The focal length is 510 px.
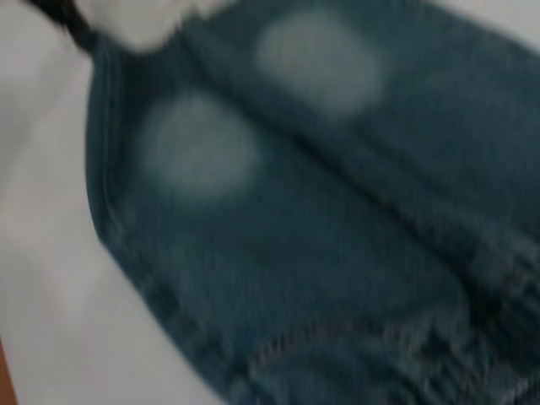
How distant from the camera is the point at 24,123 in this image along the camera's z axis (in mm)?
541

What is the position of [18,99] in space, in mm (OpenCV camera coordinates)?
(-285, -115, 572)

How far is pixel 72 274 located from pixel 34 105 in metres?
0.240

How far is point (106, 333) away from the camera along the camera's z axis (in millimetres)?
371

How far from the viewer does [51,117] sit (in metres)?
0.533

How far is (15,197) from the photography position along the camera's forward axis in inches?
18.80

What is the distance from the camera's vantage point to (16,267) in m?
0.433

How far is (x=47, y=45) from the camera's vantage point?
2.046 feet

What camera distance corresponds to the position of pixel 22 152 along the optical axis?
51.3cm

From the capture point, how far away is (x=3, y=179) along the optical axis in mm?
496

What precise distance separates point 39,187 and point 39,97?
0.466 feet

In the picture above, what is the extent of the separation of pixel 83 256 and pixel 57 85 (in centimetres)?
24.3

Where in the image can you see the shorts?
(321, 219)

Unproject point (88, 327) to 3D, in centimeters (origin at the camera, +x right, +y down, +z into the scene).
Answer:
(-13.8, 9.1, 37.9)
